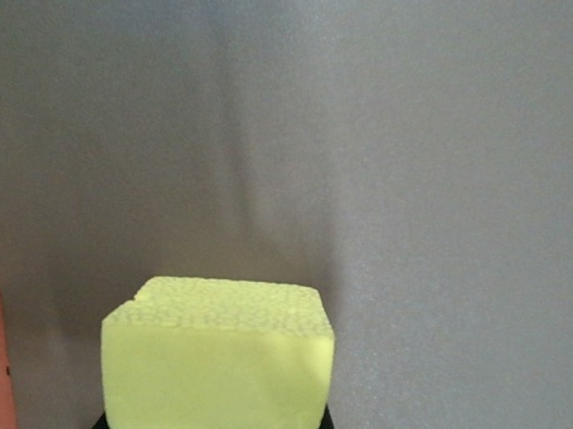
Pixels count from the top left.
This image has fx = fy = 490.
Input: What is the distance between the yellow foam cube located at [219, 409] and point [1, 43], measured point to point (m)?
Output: Straight line: 0.142 m.
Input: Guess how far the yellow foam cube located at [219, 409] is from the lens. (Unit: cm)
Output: Looks like 11.7 cm.
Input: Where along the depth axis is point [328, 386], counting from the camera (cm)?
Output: I'd say 11.9 cm.
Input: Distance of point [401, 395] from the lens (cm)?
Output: Around 18.2 cm.
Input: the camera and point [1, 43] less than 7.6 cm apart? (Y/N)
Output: N
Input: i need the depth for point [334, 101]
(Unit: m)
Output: The camera is 0.172 m from point [334, 101].
